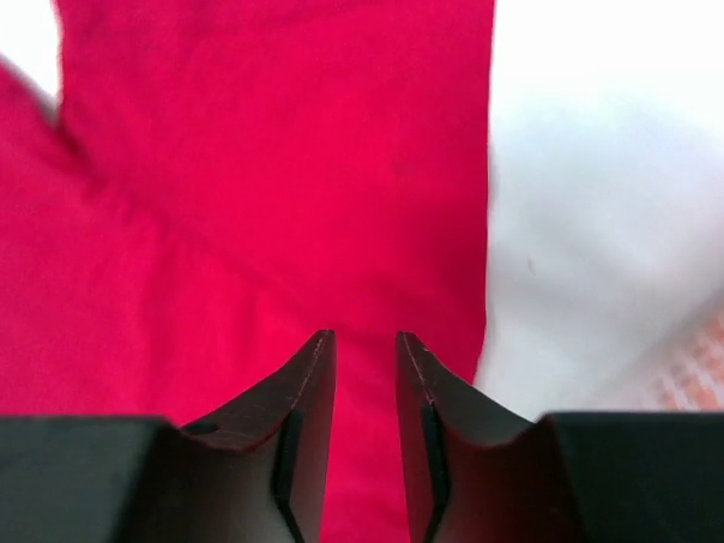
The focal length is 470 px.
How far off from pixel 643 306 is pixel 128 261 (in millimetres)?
238

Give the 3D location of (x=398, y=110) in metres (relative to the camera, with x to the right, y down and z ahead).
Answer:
(0.015, -0.065, 0.191)

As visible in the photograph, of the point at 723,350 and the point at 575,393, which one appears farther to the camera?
the point at 575,393

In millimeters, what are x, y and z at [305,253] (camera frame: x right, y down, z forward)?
(-26, -8, 215)

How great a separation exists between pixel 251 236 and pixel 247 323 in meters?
0.044

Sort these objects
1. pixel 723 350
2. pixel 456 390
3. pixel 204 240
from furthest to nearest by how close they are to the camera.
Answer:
pixel 204 240, pixel 723 350, pixel 456 390

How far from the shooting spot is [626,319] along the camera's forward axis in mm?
212

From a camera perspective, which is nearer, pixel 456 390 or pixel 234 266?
pixel 456 390

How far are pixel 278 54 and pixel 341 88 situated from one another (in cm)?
2.8

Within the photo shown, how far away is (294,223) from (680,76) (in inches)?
6.47

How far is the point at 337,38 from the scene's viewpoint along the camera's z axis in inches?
7.25

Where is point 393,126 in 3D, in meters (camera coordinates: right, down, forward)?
(0.013, -0.059, 0.193)

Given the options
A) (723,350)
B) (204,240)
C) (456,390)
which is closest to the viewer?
(456,390)

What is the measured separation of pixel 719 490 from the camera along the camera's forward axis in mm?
29

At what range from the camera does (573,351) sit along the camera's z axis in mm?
219

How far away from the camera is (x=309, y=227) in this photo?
0.210 metres

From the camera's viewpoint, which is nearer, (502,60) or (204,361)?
(502,60)

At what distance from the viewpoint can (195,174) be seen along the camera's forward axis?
20.6 cm

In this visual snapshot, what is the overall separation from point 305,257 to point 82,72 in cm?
12.0

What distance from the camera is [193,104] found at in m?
0.196

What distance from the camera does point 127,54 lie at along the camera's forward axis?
0.191m

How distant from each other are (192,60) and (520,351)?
0.629 feet

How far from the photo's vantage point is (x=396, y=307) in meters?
0.220
